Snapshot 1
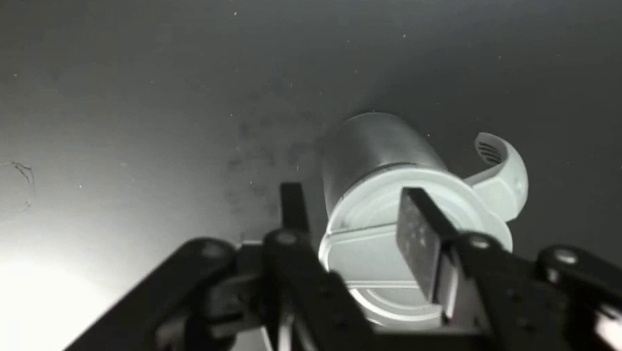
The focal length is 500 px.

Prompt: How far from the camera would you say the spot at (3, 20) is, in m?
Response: 0.473 metres.

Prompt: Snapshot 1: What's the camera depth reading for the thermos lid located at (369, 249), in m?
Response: 0.257 metres.

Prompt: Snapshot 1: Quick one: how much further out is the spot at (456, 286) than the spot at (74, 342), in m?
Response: 0.040 metres.

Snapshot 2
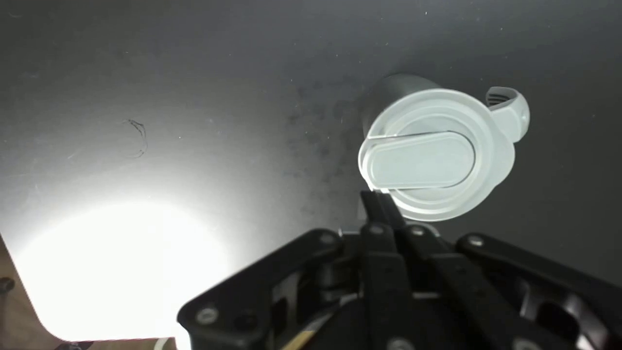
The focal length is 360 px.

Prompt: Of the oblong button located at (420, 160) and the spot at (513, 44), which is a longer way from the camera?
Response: The spot at (513, 44).

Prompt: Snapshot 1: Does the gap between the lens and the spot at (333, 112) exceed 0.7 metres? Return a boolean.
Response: False

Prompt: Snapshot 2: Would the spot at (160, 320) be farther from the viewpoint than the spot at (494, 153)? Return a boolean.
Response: True

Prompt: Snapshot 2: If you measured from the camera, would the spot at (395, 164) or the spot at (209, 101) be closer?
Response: The spot at (395, 164).

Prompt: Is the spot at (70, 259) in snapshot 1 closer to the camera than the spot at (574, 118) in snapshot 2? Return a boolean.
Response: False

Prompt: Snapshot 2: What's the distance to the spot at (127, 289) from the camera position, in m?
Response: 0.619 metres.

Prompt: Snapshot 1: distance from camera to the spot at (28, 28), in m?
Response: 0.474 metres.

